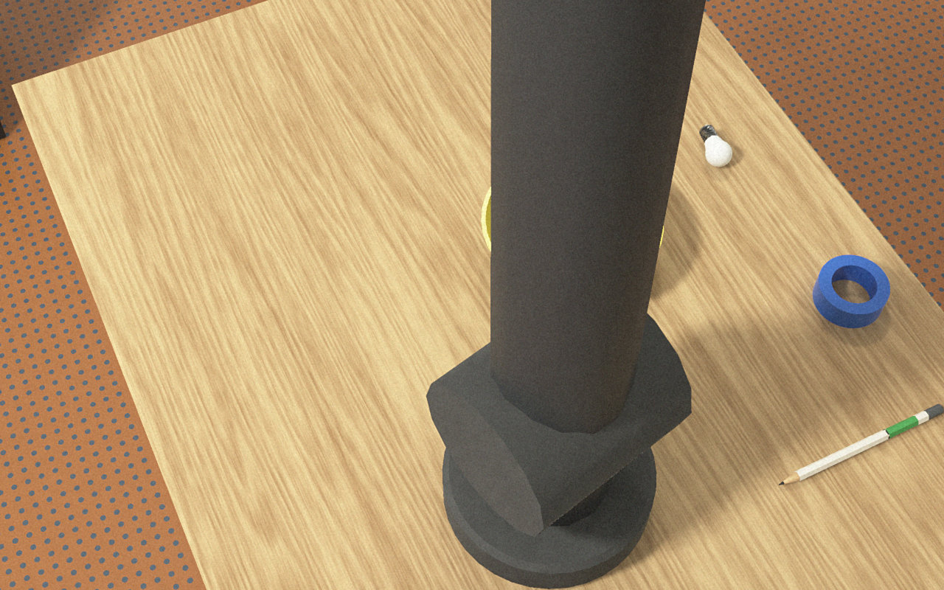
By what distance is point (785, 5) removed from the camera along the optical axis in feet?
6.725

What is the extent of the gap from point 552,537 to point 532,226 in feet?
0.992

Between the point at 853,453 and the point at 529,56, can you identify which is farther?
the point at 853,453

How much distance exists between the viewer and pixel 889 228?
181.8 cm

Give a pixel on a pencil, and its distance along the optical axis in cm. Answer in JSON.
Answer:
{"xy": [864, 444], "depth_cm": 85.3}

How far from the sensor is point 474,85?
3.373ft

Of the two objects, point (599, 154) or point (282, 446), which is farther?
point (282, 446)

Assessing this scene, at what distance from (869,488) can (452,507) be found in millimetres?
276

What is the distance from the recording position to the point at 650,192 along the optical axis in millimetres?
529

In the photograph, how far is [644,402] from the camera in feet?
2.310

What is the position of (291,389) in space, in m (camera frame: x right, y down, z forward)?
(-0.123, 0.064, 0.880)

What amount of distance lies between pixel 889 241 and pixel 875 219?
41 mm

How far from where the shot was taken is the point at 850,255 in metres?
0.919

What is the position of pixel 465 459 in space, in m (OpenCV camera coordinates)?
(-0.004, 0.095, 0.746)

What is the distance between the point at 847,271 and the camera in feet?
3.022

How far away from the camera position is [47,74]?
1.031 meters

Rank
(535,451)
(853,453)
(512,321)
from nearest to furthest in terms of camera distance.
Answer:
(512,321) → (535,451) → (853,453)

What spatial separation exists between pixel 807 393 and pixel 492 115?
44.6 cm
